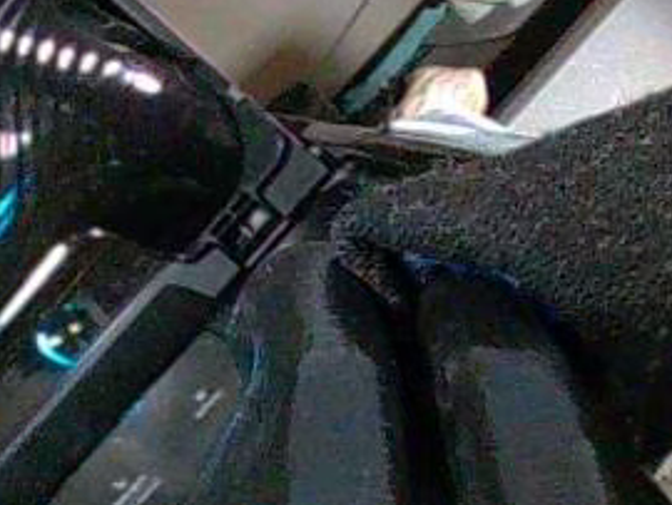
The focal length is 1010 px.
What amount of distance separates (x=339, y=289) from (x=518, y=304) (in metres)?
0.015

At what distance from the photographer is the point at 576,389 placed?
71 mm

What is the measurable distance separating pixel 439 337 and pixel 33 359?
0.659m

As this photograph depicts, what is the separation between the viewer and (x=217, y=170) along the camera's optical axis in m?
0.687

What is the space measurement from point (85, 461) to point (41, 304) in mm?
125

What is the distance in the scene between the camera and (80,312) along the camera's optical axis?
27.52 inches

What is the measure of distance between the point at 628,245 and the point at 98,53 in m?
0.604

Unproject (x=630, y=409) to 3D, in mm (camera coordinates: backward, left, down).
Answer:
(-86, -25, 13)

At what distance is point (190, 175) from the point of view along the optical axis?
68.0cm

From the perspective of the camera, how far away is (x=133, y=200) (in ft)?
2.226

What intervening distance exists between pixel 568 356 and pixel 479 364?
0.034ft

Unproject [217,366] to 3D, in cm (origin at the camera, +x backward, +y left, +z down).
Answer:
(-73.1, 8.6, 8.2)

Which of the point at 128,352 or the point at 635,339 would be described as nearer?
the point at 635,339

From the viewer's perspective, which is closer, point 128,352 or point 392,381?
point 392,381

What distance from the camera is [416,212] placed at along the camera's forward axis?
0.293 ft

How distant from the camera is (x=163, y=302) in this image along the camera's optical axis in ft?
2.350

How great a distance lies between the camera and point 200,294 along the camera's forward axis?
719 millimetres

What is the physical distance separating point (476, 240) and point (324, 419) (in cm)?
2.4

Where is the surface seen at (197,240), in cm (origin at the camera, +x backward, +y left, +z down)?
(-71.5, 9.9, -1.0)

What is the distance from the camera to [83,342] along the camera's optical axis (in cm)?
70.2
